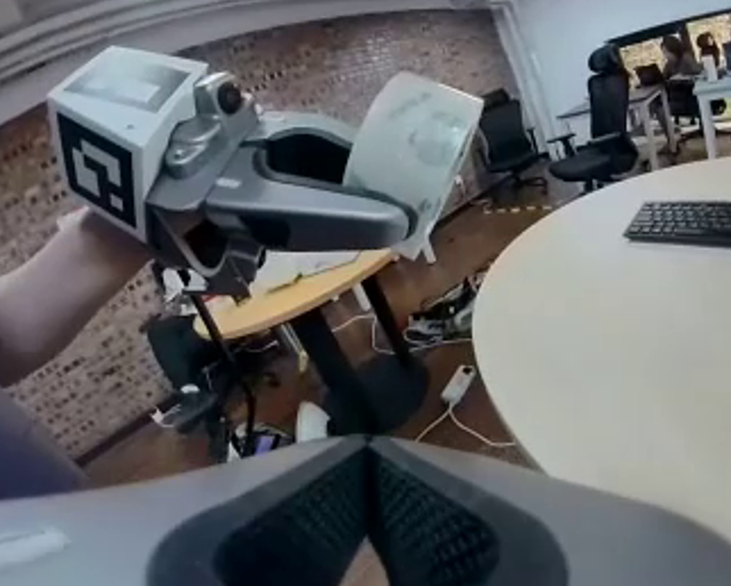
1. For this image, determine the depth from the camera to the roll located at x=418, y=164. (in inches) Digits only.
6.3
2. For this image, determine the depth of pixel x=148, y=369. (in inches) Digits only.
87.8
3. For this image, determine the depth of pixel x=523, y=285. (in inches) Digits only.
21.4
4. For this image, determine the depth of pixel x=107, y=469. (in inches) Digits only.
74.9
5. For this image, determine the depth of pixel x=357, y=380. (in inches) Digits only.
52.5
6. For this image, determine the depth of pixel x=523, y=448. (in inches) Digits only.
11.7
